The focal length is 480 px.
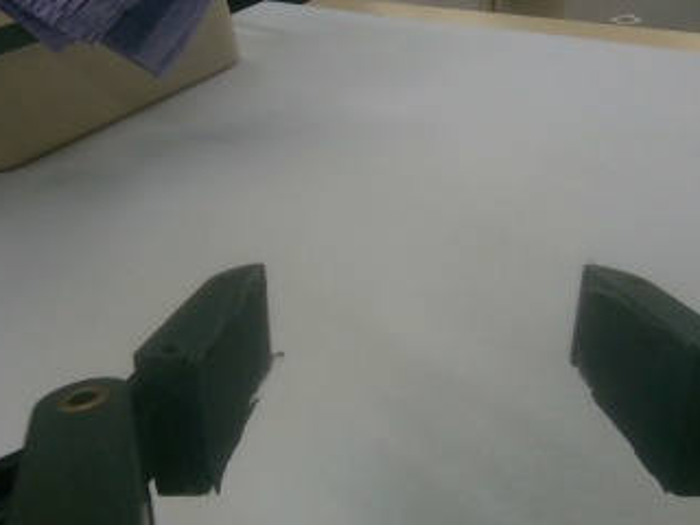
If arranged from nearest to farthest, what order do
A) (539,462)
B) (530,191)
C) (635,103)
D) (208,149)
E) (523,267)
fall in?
(539,462), (523,267), (530,191), (635,103), (208,149)

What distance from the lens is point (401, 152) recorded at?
309 mm

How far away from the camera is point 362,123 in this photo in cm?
34.5

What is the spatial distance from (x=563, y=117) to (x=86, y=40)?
0.30 m

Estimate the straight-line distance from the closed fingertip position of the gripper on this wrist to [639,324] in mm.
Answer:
49

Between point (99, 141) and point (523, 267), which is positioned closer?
point (523, 267)

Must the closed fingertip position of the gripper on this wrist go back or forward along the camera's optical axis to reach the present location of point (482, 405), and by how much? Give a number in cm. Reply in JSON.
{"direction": "forward", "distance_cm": 6.2}

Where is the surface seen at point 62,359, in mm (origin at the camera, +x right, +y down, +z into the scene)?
(-134, 45, 229)

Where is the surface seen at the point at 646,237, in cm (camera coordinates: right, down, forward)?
(14.2, -1.2, 21.9)

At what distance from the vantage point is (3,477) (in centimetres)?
6.2

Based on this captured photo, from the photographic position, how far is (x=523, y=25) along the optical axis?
0.48 metres

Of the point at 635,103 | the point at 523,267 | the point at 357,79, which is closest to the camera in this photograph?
the point at 523,267

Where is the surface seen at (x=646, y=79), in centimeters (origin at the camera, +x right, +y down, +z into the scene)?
(21.1, -13.0, 32.4)

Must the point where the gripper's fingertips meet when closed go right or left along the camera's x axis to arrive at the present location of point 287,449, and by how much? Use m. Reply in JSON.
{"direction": "left", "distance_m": 0.039}

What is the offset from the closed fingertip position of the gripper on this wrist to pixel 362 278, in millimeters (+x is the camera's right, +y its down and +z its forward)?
(-10, 1, 121)

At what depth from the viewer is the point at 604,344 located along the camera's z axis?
3.30 inches

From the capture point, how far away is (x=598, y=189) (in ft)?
0.82

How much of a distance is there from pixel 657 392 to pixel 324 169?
25.9 centimetres

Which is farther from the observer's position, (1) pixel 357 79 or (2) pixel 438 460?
(1) pixel 357 79

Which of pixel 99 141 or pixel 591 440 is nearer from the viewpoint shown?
pixel 591 440

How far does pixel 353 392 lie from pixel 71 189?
0.27 metres

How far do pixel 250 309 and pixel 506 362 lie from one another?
0.13 metres

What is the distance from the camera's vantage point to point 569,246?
0.733 ft

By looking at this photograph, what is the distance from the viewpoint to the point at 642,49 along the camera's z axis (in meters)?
0.36

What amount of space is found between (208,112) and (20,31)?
0.13 meters

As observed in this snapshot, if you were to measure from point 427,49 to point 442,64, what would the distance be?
4.0 centimetres

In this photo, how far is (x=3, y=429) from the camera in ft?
0.68
